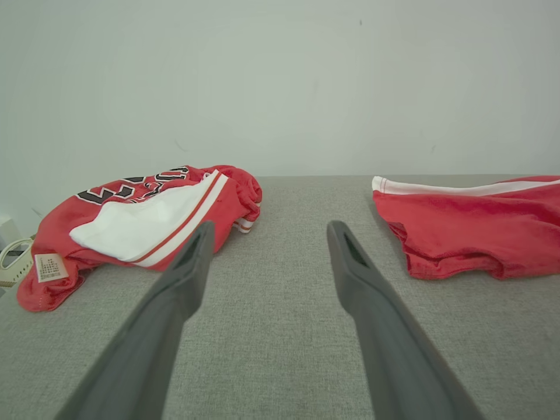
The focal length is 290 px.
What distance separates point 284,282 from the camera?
25.2 centimetres

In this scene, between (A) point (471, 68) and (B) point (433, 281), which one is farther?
(A) point (471, 68)

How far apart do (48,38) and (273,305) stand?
71.4 cm

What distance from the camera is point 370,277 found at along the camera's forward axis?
7.9 centimetres

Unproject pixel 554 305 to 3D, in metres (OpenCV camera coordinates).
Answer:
(0.217, 0.076, 0.220)

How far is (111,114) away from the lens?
60.9 centimetres

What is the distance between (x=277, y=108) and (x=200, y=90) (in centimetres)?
16.3

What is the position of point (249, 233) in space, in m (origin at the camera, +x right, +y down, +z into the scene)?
(-0.035, 0.026, 0.316)

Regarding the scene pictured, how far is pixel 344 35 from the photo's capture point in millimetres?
540

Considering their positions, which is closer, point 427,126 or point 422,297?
point 422,297

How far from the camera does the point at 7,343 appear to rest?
0.691 ft

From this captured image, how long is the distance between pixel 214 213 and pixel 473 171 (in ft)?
2.008

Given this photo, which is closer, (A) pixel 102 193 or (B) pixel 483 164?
(A) pixel 102 193

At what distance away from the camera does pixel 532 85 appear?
561mm

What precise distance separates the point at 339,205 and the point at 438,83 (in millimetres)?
393

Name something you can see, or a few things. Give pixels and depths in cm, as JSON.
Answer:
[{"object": "pale strap", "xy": [10, 262], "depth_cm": 65.0}, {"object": "shorts", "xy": [512, 230], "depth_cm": 25.5}, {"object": "jersey", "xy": [138, 219], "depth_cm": 28.2}]

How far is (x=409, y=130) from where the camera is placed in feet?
1.986

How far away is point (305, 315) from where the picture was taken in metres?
0.223
